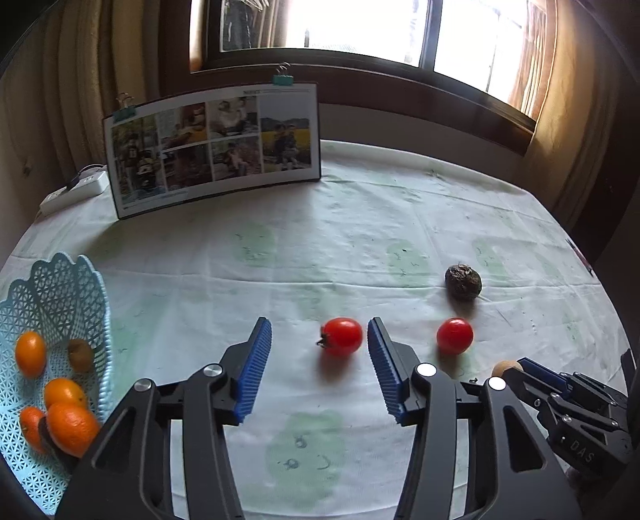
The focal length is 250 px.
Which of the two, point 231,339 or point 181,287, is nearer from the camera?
point 231,339

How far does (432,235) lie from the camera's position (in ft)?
0.886

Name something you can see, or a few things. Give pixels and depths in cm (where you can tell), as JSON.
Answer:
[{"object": "light blue basket", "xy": [60, 288]}, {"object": "dark wrinkled fruit", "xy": [463, 281], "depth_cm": 19.5}, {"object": "red tomato", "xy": [341, 336], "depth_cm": 15.0}, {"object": "white power strip", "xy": [76, 192]}, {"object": "clipped photo board", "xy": [216, 147], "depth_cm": 26.5}]

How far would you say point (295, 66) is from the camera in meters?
0.508

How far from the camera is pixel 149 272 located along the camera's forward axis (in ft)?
0.641

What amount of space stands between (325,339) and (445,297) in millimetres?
126

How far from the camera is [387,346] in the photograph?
0.092 m

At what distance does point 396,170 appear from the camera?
386mm

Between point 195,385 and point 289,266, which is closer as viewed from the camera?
point 195,385

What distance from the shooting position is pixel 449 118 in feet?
1.939

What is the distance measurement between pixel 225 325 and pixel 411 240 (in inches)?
8.14

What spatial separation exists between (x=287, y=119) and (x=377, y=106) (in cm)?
45.2

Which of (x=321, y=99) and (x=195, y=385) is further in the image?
(x=321, y=99)

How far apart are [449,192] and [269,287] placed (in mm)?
337

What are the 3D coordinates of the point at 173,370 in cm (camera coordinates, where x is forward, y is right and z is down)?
(13.8, -10.1, 7.5)

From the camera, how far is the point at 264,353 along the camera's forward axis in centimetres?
10.2

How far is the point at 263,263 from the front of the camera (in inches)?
8.56

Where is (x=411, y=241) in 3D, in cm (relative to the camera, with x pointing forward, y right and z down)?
(25.7, 10.3, -2.3)
